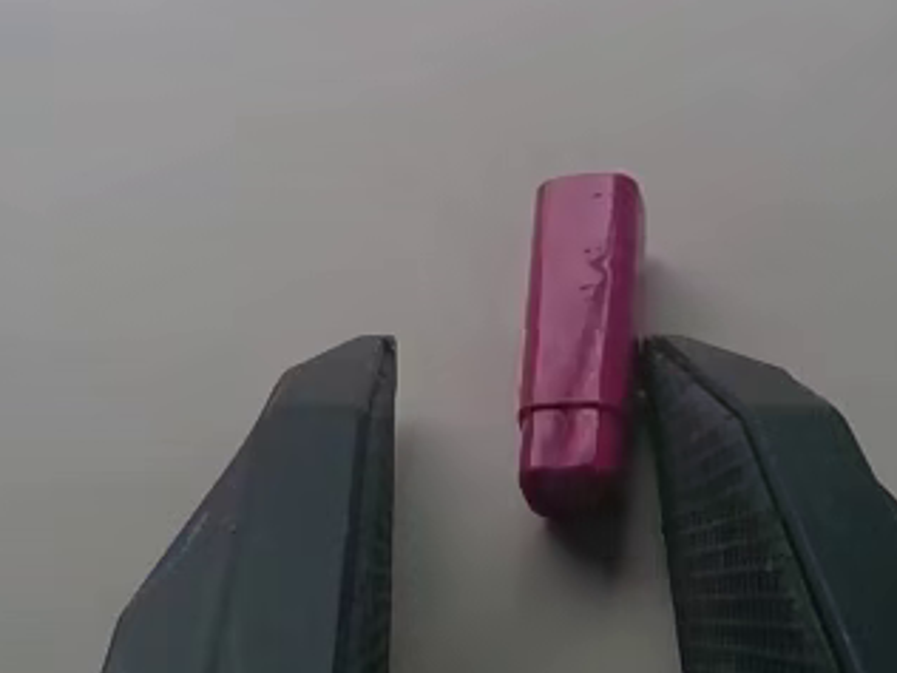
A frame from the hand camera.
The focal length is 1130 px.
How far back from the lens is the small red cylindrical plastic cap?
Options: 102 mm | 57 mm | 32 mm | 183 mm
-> 102 mm
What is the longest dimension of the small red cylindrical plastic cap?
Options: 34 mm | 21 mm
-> 34 mm
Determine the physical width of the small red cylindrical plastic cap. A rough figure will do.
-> 10 mm
